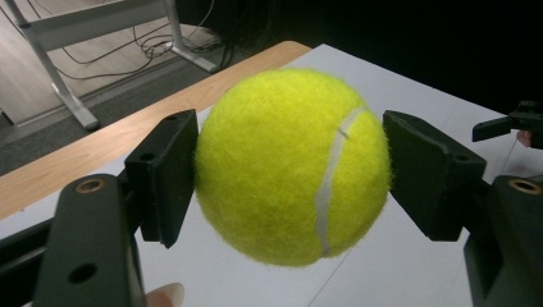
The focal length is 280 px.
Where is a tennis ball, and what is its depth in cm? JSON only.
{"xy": [291, 168], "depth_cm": 8.1}
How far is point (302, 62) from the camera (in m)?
0.572
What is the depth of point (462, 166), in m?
0.075
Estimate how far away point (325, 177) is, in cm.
8.1
